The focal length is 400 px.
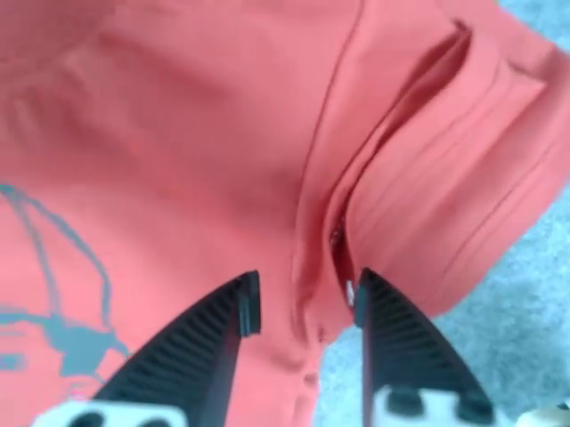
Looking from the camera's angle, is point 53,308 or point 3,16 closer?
point 3,16

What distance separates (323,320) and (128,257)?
77 mm

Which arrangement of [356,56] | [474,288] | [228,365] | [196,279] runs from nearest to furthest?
[228,365] → [356,56] → [196,279] → [474,288]

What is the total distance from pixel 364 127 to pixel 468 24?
4.5cm

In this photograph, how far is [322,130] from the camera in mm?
130

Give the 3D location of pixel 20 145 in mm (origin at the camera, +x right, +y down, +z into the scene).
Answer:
(-89, -24, 137)

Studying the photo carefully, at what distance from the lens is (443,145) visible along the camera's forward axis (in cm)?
13.6

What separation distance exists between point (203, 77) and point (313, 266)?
7.6 cm

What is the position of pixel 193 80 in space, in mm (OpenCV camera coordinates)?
(-29, -43, 129)

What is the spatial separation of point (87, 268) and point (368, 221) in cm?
10.3

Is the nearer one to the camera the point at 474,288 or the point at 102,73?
the point at 102,73

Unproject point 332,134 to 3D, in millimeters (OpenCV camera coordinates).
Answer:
(16, -26, 130)

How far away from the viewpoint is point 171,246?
14.4cm

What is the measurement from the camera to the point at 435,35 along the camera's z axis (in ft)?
0.413

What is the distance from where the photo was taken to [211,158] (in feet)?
0.433

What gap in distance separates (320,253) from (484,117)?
0.071 meters

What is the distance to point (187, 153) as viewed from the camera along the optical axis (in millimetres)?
131

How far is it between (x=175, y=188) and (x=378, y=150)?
69 millimetres

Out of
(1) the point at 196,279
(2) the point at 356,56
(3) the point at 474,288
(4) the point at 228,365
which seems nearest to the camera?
(4) the point at 228,365

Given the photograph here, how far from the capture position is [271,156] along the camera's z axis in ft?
0.435

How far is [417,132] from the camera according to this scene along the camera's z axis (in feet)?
0.431

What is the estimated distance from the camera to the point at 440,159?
13.8 centimetres

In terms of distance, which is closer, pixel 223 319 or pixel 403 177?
pixel 223 319
